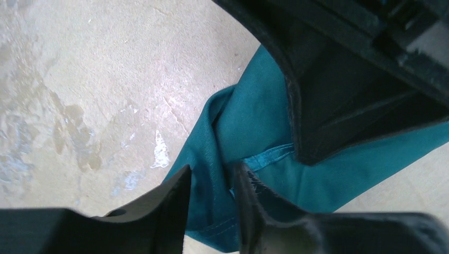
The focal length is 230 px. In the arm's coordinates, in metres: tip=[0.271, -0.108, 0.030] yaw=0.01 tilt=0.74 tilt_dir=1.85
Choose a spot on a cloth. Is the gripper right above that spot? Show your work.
Cloth: pixel (240, 132)
Going straight down, the gripper lands at: (216, 167)
Error right in the image ≈ 0.015 m
Error up in the image ≈ 0.023 m
Image right, in the arm's axes = (cos(yaw), sin(yaw)) = (cos(0.01), sin(0.01)) = (1.000, 0.010)
Image up, in the arm's axes = (-sin(yaw), cos(yaw)) = (-0.010, 1.000)
Move = error right × image right + error up × image up = 0.015 × (1.000, 0.010) + 0.023 × (-0.010, 1.000) = (0.015, 0.023) m
Target = tip + move = (0.271, -0.108) + (0.015, 0.023) = (0.286, -0.085) m
Length of the move = √(0.015² + 0.023²) = 0.027 m
Lined up (within 0.02 m)? 0.027 ≥ 0.02, so no
